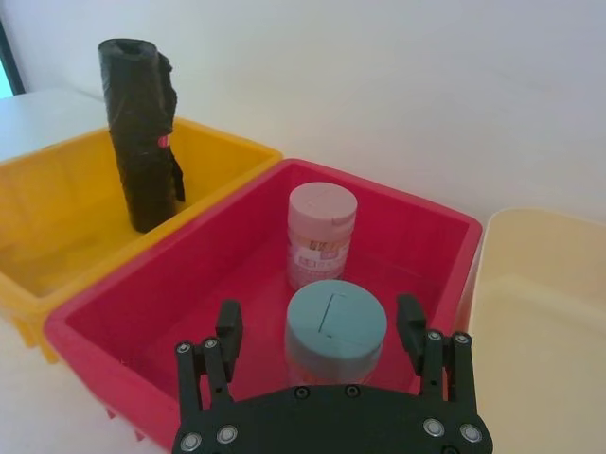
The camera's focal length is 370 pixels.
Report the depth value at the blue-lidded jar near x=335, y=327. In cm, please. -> 17.7cm
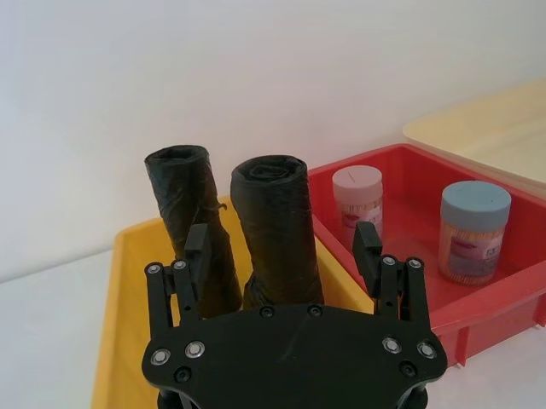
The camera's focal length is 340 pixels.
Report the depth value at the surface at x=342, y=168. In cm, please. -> 38.1cm
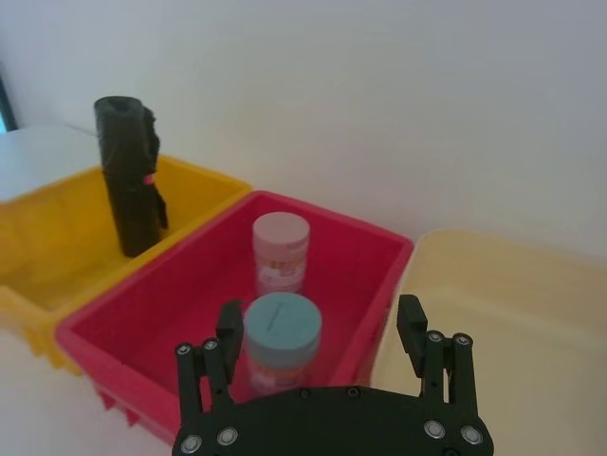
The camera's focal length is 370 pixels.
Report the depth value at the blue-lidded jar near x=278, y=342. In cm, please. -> 22.4cm
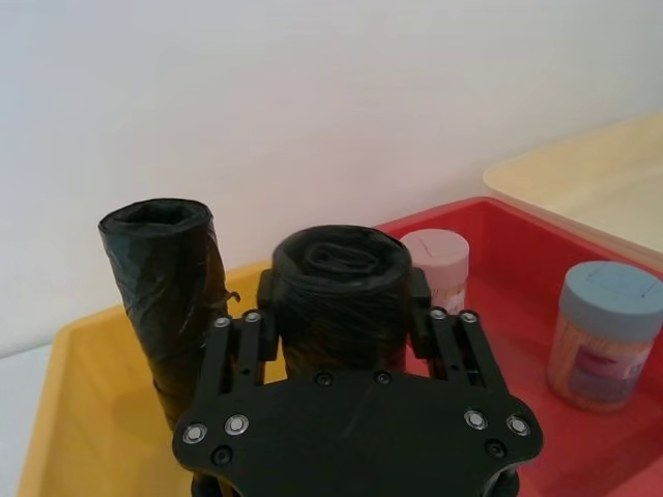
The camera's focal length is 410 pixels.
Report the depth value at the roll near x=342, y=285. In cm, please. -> 14.6cm
